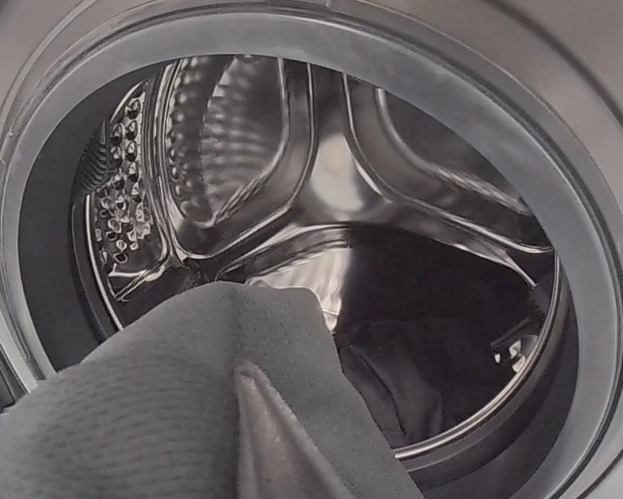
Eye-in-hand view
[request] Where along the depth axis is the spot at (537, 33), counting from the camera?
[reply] 108mm
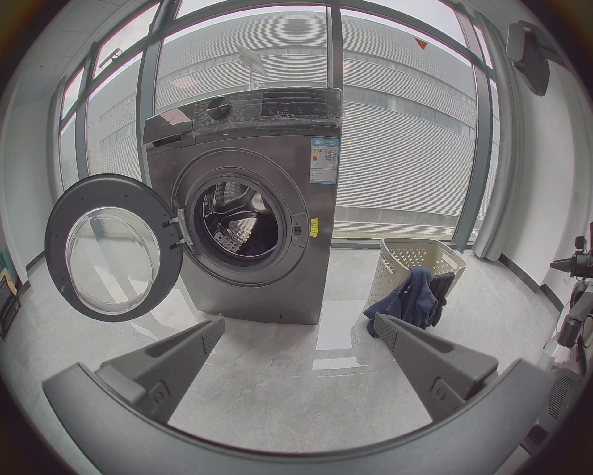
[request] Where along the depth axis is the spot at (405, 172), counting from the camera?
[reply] 1079mm
